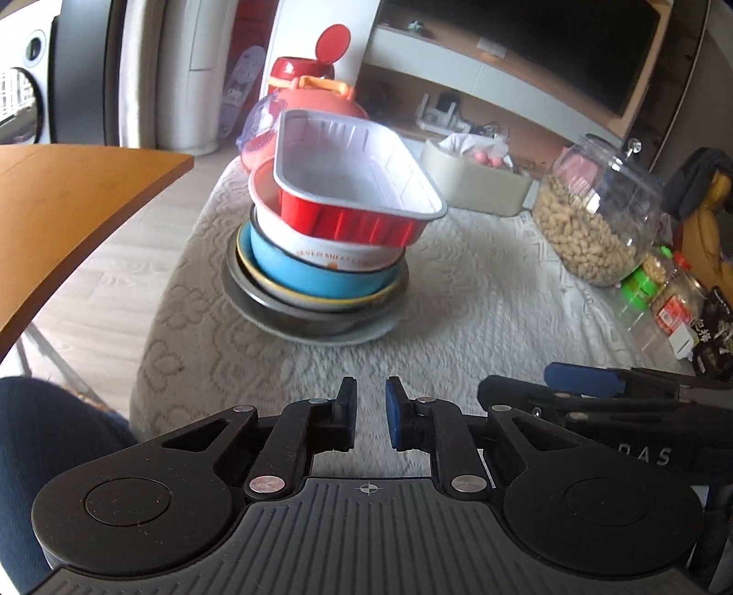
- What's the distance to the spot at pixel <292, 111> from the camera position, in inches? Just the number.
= 10.8
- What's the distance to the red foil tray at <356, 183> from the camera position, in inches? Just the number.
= 11.6
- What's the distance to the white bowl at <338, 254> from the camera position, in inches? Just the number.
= 9.4
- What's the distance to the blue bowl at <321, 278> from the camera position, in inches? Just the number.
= 9.9
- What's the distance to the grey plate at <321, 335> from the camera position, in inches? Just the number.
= 10.8
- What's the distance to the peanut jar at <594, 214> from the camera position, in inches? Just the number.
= 20.1
